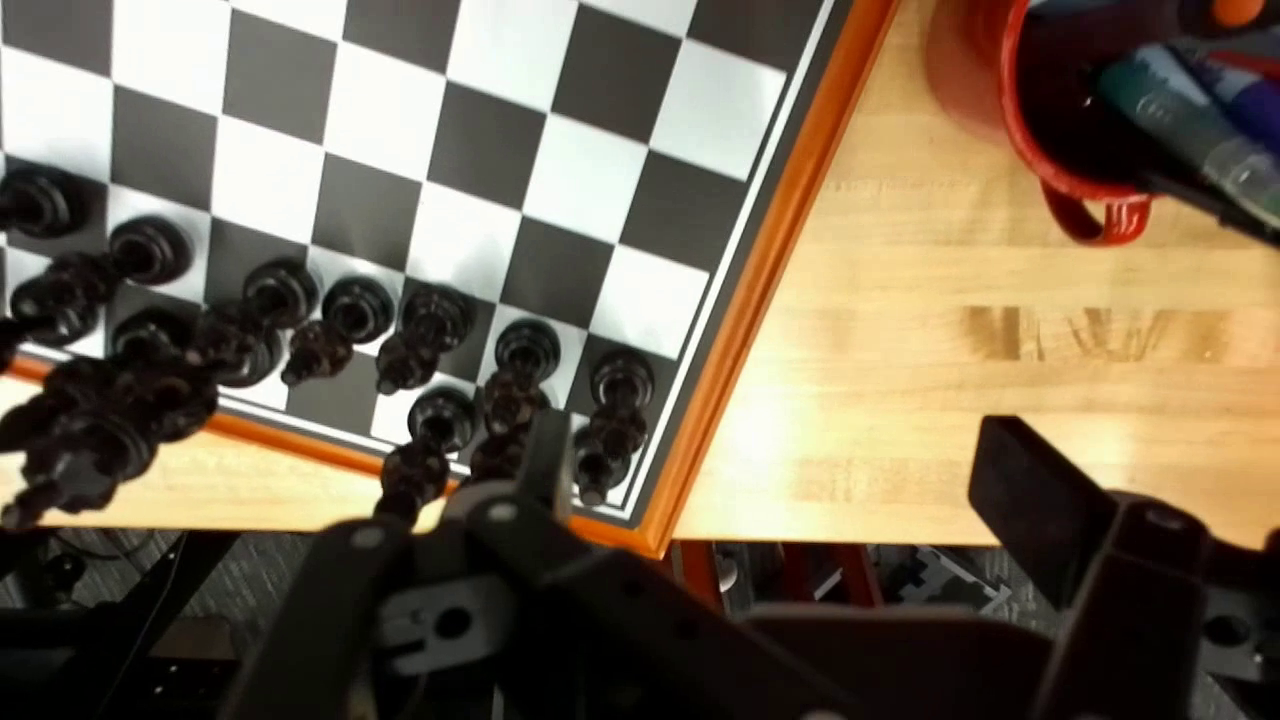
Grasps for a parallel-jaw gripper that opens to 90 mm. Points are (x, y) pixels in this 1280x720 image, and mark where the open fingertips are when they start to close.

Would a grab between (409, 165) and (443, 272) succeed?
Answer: No

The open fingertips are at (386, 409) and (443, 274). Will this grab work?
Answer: Yes

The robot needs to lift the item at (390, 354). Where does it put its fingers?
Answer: [[358, 302], [470, 393]]

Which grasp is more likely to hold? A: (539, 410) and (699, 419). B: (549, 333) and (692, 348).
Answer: A

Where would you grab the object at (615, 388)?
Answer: [[566, 422], [673, 423]]

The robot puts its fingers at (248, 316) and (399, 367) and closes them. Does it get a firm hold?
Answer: No

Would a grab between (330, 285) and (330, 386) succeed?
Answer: Yes

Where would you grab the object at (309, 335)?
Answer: [[303, 286], [359, 389]]

